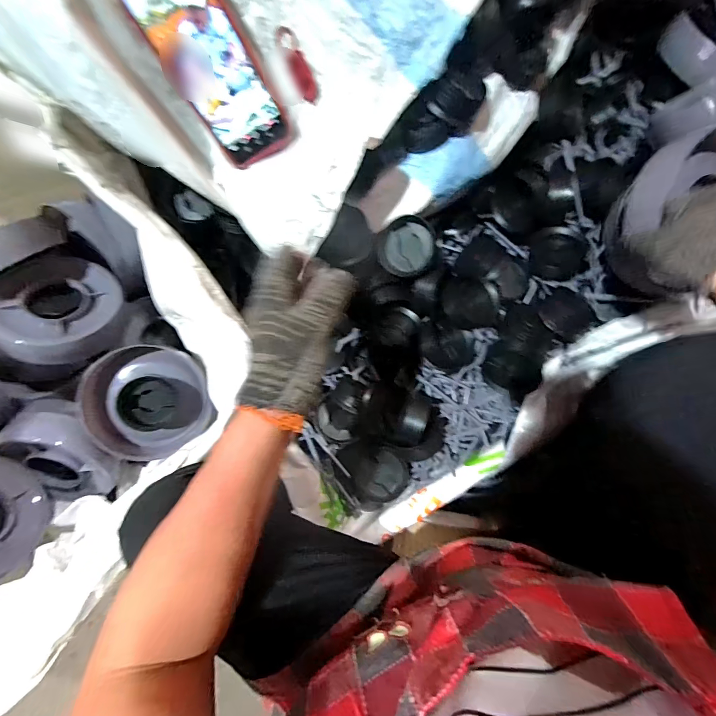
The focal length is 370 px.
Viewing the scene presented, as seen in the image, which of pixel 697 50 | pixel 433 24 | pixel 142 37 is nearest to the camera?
pixel 142 37

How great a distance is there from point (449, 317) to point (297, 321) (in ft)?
1.006

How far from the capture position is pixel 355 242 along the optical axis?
0.479 metres

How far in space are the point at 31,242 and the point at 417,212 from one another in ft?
1.703

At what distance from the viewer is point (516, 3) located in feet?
1.436

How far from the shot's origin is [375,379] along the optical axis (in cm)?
54.6

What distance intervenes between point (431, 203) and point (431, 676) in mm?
475

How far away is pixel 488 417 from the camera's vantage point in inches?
21.73

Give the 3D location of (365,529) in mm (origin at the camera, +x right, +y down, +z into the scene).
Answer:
(10, 229, 501)

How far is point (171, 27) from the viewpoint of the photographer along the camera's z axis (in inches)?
13.44

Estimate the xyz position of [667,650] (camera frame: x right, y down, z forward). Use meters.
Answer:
(0.159, 0.150, 0.192)

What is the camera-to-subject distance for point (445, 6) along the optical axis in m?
0.392

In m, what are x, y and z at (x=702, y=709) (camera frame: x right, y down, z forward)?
(0.151, 0.154, 0.164)

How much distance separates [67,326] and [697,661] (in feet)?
2.193

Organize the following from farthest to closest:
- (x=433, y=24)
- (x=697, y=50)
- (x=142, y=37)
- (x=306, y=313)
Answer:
(x=697, y=50) → (x=433, y=24) → (x=142, y=37) → (x=306, y=313)

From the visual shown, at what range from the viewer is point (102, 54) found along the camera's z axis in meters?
0.335

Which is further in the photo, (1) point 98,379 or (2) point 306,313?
(1) point 98,379

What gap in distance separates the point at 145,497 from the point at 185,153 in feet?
1.168

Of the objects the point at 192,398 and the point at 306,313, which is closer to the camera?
the point at 306,313

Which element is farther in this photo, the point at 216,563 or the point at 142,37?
the point at 142,37

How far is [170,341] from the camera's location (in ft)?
1.939

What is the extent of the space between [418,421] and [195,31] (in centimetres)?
46.2

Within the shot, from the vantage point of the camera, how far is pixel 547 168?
1.686ft
